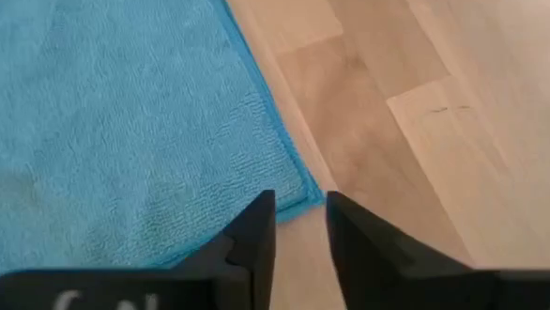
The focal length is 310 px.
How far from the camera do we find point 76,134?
0.154 m

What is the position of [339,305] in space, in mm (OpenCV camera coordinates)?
(30, 70, 141)

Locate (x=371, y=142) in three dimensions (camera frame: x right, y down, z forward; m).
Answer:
(0.052, -0.007, 0.165)

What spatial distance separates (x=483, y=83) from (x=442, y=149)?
5.4 cm

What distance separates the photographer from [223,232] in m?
0.073

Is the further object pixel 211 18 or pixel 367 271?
pixel 211 18

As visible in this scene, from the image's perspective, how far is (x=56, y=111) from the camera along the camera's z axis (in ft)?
0.515

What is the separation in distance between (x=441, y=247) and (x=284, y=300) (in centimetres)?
8.2

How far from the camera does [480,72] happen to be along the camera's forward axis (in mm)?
184

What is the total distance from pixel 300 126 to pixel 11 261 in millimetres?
149

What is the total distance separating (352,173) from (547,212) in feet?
0.353

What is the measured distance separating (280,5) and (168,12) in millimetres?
66

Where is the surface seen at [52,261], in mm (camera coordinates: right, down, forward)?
(-101, 48, 137)

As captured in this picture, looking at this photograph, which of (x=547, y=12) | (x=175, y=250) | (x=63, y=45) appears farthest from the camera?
(x=547, y=12)

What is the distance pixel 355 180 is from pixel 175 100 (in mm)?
104

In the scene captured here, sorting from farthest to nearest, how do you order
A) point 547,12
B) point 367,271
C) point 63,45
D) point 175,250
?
point 547,12
point 63,45
point 175,250
point 367,271

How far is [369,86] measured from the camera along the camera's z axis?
175 millimetres

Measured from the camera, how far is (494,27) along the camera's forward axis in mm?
195

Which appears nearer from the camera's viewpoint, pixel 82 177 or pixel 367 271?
pixel 367 271

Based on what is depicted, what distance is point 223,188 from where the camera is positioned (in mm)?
152

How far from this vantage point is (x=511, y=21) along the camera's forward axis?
0.197 m

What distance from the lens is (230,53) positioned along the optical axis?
0.174 m

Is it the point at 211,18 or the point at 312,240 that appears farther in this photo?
the point at 211,18
